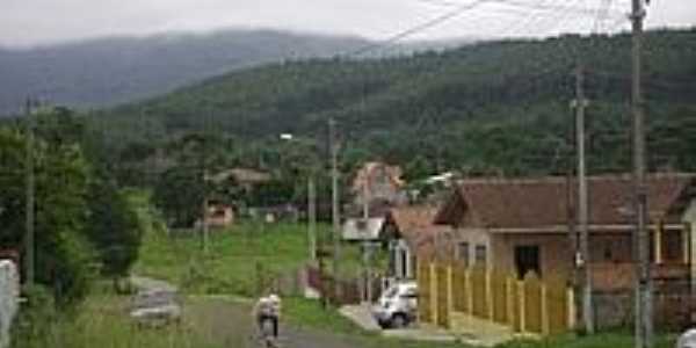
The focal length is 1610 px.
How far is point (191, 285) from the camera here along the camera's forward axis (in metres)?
78.2

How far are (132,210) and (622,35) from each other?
151ft

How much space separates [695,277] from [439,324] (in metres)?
11.9

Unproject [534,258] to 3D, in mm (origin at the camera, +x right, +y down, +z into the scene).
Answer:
(5745, 2595, 49562)

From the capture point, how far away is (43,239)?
4300 cm

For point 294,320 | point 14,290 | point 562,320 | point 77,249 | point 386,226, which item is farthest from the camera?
point 386,226

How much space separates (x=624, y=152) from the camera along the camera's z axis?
6938 cm

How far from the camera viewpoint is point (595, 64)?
5375 cm

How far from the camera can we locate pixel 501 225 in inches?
1880

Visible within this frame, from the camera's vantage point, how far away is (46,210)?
4269 centimetres

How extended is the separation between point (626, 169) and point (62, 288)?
34.3m

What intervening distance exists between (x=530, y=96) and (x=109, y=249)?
21.1 metres

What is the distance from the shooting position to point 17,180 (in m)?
43.7

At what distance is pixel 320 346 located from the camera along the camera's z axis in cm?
3697

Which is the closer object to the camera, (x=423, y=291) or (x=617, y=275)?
(x=617, y=275)

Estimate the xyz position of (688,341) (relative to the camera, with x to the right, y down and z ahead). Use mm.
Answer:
(4219, 2077, 19906)

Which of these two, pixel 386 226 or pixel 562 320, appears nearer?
pixel 562 320

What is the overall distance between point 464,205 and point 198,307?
9.97m

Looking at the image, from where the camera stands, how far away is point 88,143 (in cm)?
7231

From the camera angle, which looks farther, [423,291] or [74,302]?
[423,291]

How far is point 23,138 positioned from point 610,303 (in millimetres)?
18198

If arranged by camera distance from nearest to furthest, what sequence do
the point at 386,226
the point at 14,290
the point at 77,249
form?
1. the point at 14,290
2. the point at 77,249
3. the point at 386,226

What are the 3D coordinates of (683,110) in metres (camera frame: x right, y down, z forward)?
(13.56, -2.55, 64.88)
